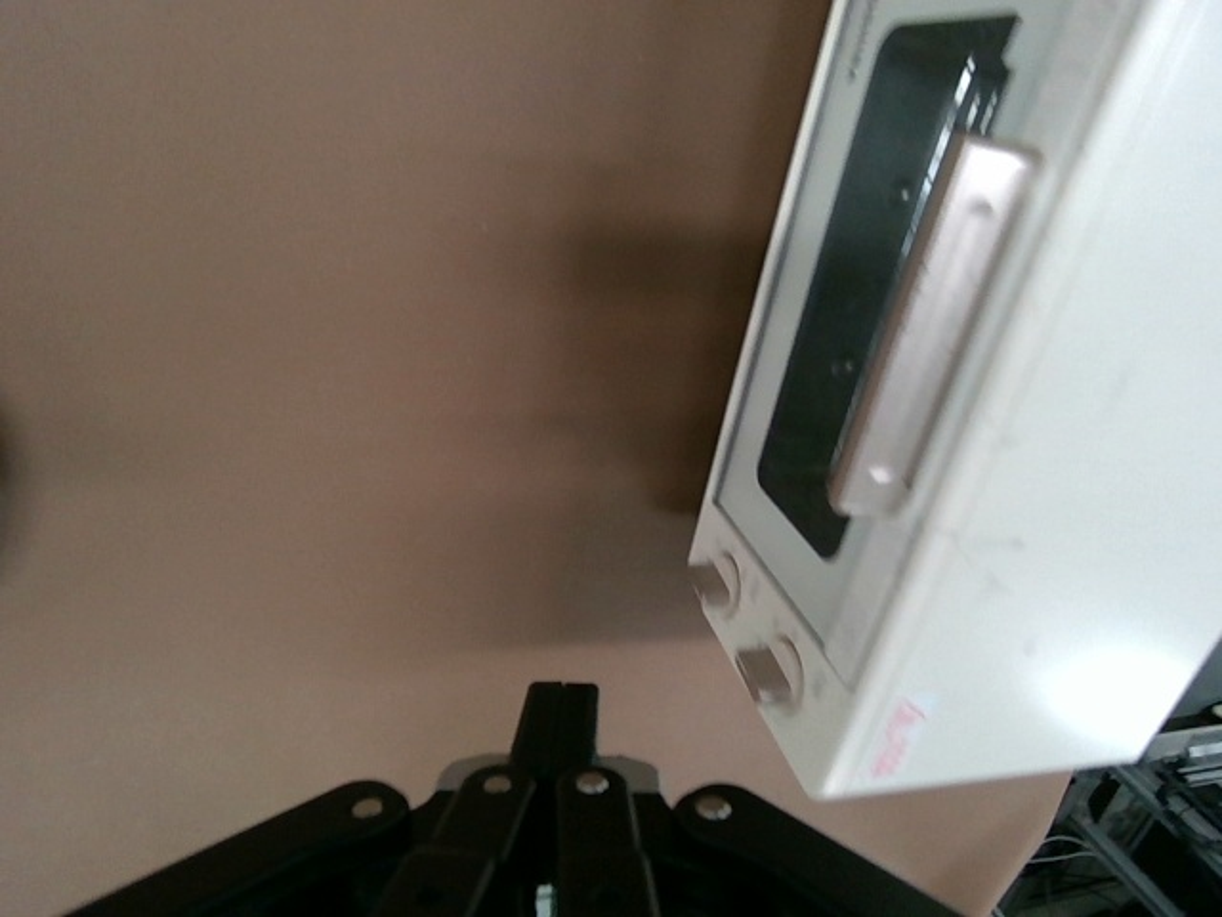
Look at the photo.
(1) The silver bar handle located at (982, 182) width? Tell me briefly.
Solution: Close to 0.028 metres.
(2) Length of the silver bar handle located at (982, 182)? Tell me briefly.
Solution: 0.132 metres, roughly.
